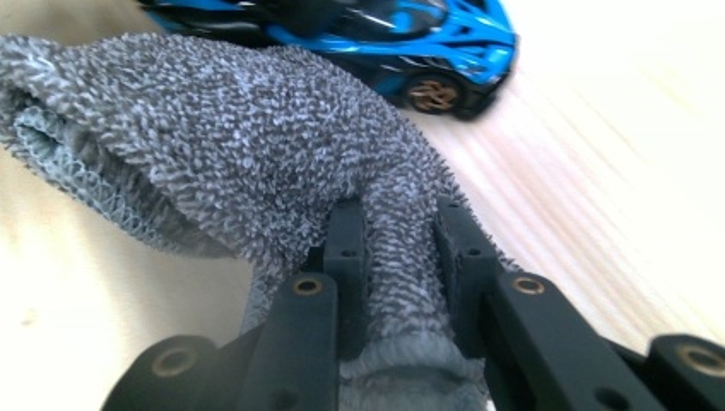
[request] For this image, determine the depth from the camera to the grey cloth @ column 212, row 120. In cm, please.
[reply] The distance between the camera and the grey cloth @ column 212, row 120 comes out to 7.2 cm.
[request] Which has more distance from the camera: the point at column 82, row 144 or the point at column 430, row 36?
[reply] Depth comparison of the point at column 430, row 36 and the point at column 82, row 144: the farther is the point at column 430, row 36.
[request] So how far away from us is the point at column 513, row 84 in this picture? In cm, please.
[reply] The camera sees the point at column 513, row 84 at a depth of 16.2 cm.
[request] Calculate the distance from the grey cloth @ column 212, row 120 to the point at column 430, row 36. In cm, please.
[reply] The grey cloth @ column 212, row 120 and the point at column 430, row 36 sit about 10.0 cm from each other.
